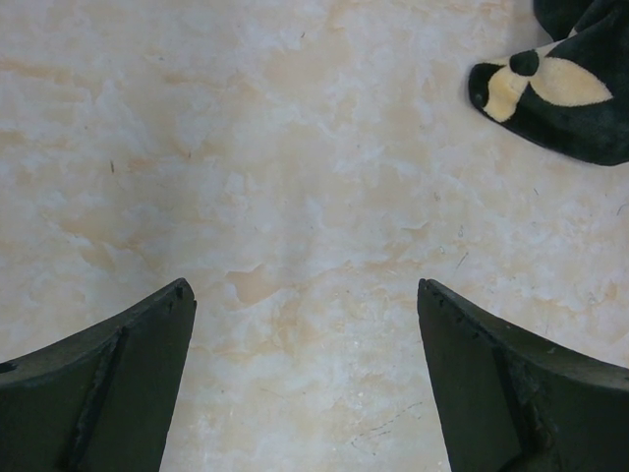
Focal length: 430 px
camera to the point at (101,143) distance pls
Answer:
Depth: 30.6 centimetres.
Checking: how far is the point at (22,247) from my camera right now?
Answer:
Maybe 28.7 centimetres.
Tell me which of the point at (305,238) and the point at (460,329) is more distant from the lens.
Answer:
The point at (305,238) is farther.
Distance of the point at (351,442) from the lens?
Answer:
It's 33.9 centimetres away.
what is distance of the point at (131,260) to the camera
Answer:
I'd estimate 30.5 centimetres.
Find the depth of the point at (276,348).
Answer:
Depth: 32.8 centimetres.
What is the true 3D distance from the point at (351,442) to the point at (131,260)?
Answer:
Straight line: 22.2 centimetres.
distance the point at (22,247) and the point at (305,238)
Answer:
Around 20.3 centimetres, point to point.
